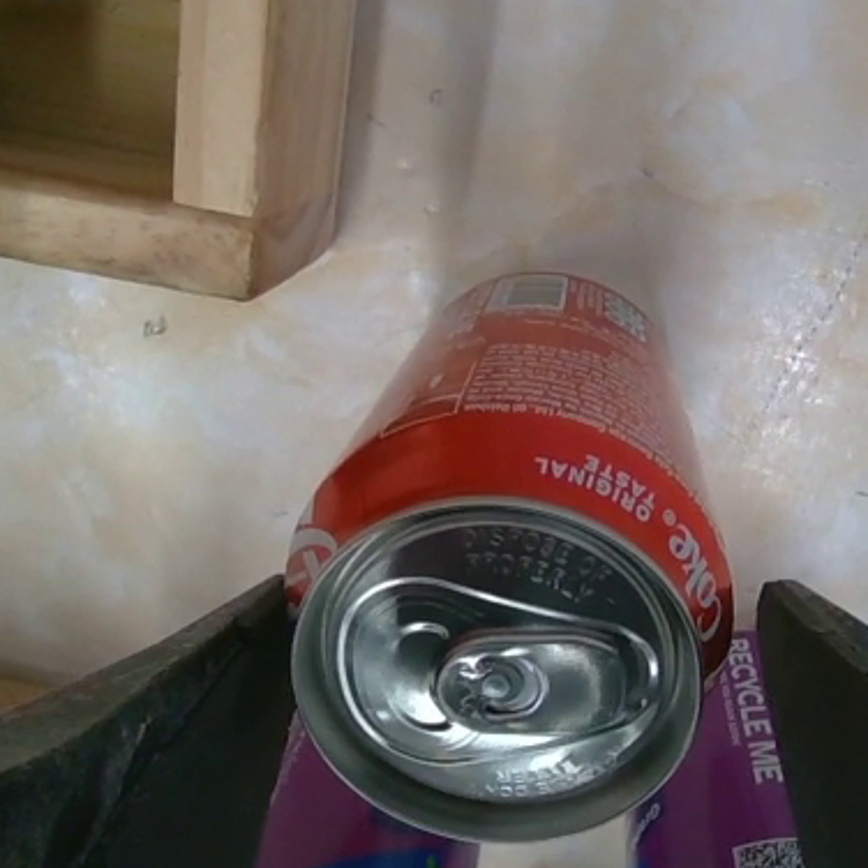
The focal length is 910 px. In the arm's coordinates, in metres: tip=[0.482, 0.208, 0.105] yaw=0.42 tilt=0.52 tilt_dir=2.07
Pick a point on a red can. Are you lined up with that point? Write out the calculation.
Red can: pixel (513, 589)
Spot straight below the gripper: (533, 580)
Offset right in the image ≈ 0.000 m
Offset up in the image ≈ 0.017 m
Image right, in the arm's axes = (cos(yaw), sin(yaw)) = (cos(0.42), sin(0.42)) = (0.913, 0.408)
Image up, in the arm's axes = (-sin(yaw), cos(yaw)) = (-0.408, 0.913)
Move = offset right * image right + offset up * image up = 0.000 * (0.913, 0.408) + 0.017 * (-0.408, 0.913) = (-0.007, 0.016) m
New position = tip + move = (0.482, 0.208) + (-0.007, 0.016) = (0.475, 0.224) m
Distance to move = sqrt((-0.007)^2 + 0.016^2) = 0.017 m
Lined up (within 0.02 m)? 0.017 < 0.02, so yes
